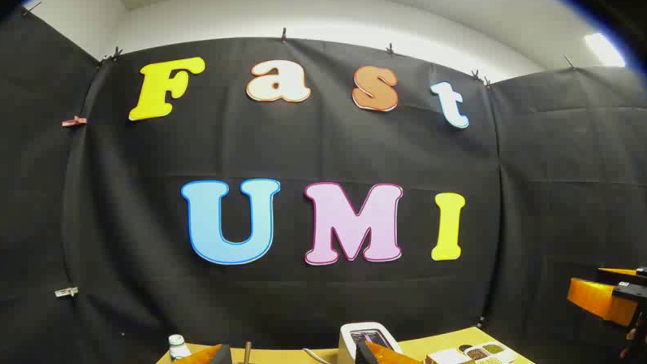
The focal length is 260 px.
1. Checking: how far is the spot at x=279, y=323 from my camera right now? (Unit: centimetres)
78.0 centimetres.
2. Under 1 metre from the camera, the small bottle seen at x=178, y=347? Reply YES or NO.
YES.
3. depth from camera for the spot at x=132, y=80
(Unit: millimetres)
828 millimetres.
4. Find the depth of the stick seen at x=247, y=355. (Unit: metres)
0.480 metres.
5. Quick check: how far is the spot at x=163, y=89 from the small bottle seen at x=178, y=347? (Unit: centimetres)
101.8 centimetres.
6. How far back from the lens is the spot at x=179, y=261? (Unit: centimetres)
74.7 centimetres.
